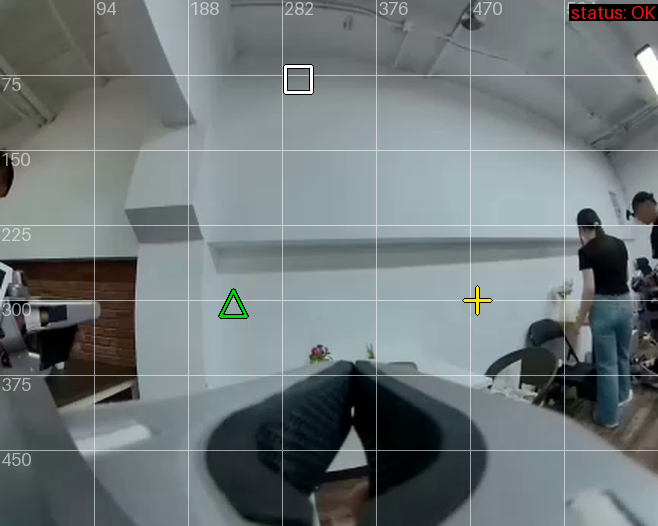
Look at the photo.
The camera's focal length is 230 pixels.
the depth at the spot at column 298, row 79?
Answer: About 1.46 meters.
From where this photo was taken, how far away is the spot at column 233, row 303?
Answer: 1.31 meters, roughly.
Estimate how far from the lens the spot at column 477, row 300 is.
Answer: It's about 1.48 meters away.
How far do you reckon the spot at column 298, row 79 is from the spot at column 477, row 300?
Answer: approx 2.16 meters
